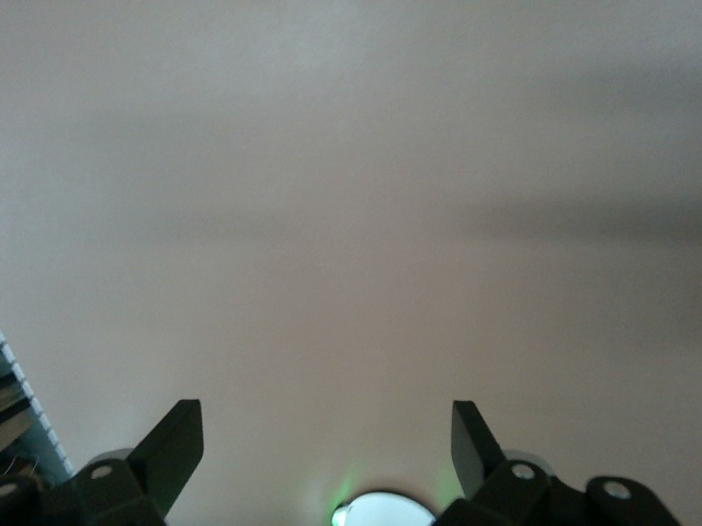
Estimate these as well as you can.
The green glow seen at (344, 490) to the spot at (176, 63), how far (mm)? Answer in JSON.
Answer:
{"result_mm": 590}
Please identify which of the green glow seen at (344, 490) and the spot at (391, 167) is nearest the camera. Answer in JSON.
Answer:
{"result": "spot at (391, 167)"}
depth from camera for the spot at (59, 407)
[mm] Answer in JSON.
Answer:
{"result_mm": 712}
